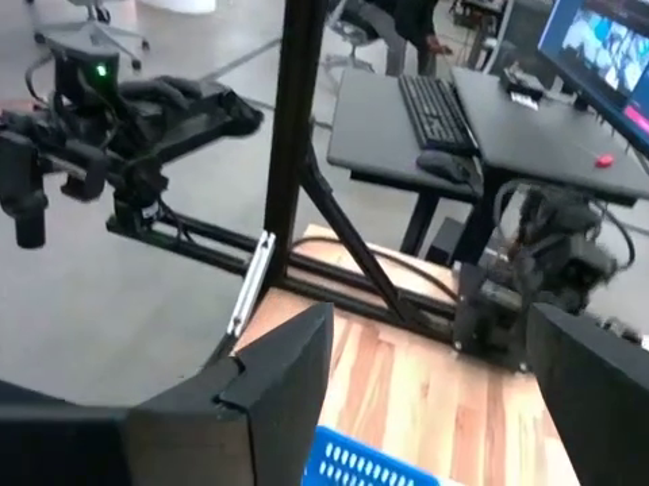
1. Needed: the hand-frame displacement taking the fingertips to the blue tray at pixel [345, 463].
It needs 4.7cm to the left, 23.2cm down and 17.2cm forward.
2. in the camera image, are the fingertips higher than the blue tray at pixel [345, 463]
Yes.
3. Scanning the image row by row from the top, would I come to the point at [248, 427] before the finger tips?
No.
